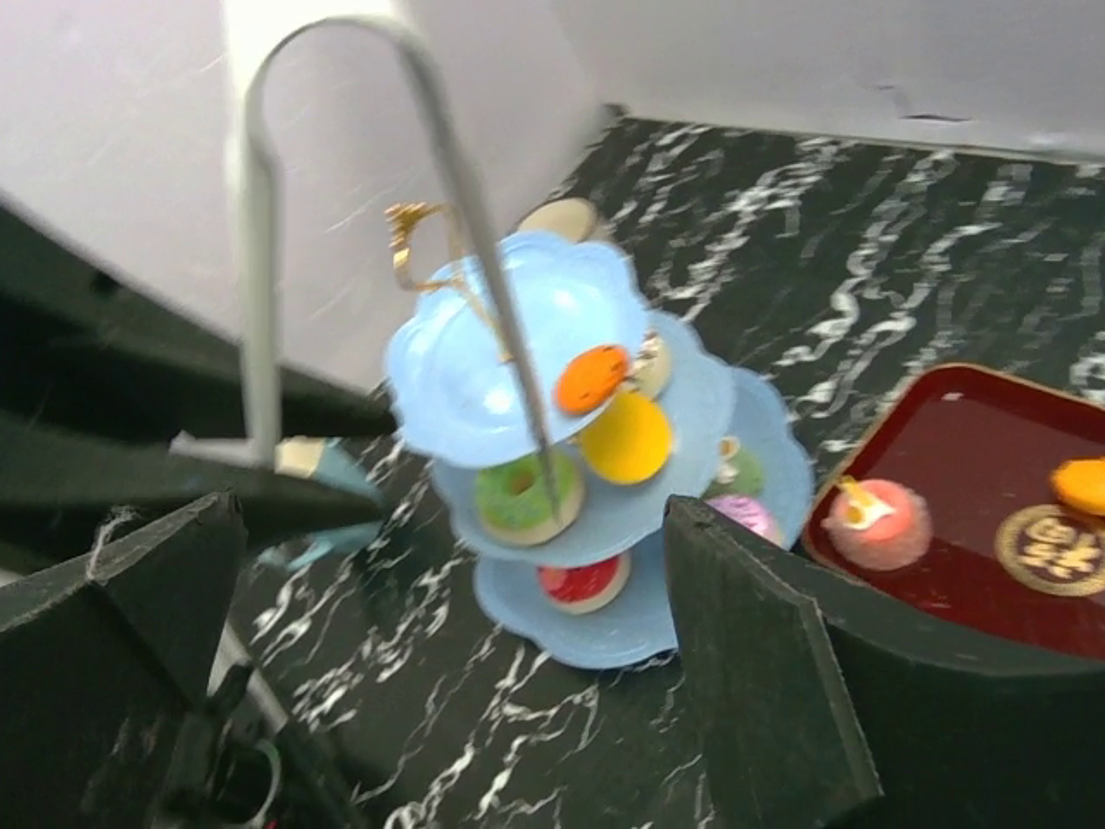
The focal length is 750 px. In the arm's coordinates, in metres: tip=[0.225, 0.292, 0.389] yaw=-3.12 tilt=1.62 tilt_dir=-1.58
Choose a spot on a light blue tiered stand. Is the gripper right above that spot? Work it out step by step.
Light blue tiered stand: pixel (574, 285)
Going straight down, the gripper lands: below the picture
Error right in the picture ~ -0.014 m
Error up in the picture ~ 0.259 m
Picture right, in the arm's axes = (cos(yaw), sin(yaw)) = (cos(-3.12), sin(-3.12)) = (-1.000, -0.022)
Picture up, in the arm's axes = (-sin(yaw), cos(yaw)) = (0.022, -1.000)
Move = error right * picture right + error up * picture up = -0.014 * (-1.000, -0.022) + 0.259 * (0.022, -1.000) = (0.020, -0.259) m
Goal = tip + move = (0.225, 0.292) + (0.020, -0.259) = (0.245, 0.033) m
Length of the move = sqrt(0.020**2 + (-0.259)**2) = 0.260 m
Lined up (within 0.02 m)? 0.260 >= 0.02, so no
